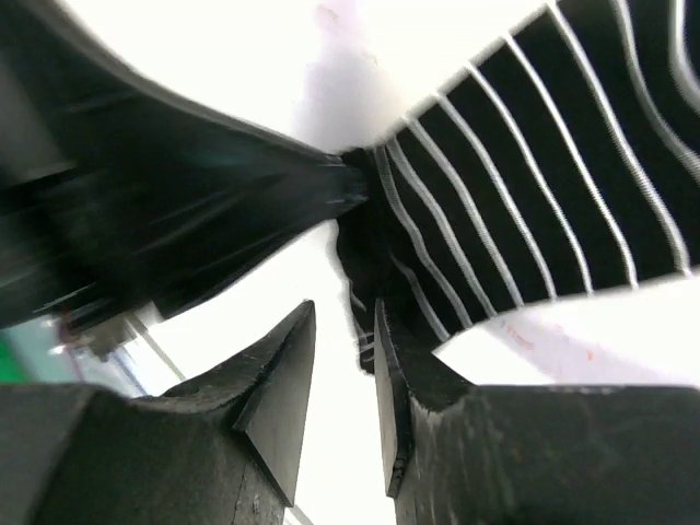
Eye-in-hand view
<question>Could you estimate how far the sock at pixel (526, 187) is from the camera?</question>
<answer>0.139 m</answer>
<question>Which of the spot at pixel (595, 435) and the spot at pixel (96, 108) is at the greater distance from the camera?</question>
<answer>the spot at pixel (96, 108)</answer>
<question>Find the depth of the spot at pixel (224, 74).</question>
<answer>0.213 m</answer>
<question>For my depth test, please say which of the spot at pixel (258, 212) and the spot at pixel (135, 16) is the farther object.</question>
<answer>the spot at pixel (135, 16)</answer>
<question>Find the depth of the spot at pixel (604, 89).</question>
<answer>0.119 m</answer>
